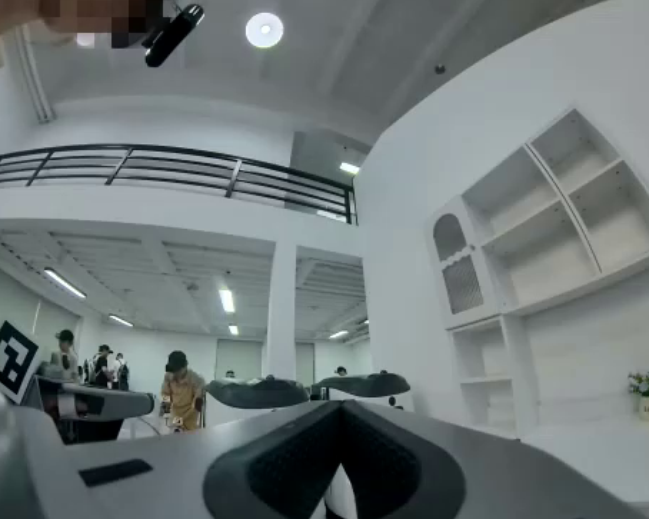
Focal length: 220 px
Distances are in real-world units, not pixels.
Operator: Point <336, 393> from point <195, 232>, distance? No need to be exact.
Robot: That's roughly 1.9m.
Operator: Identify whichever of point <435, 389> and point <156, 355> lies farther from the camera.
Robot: Point <156, 355> is further away.
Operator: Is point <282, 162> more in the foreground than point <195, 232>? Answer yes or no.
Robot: No
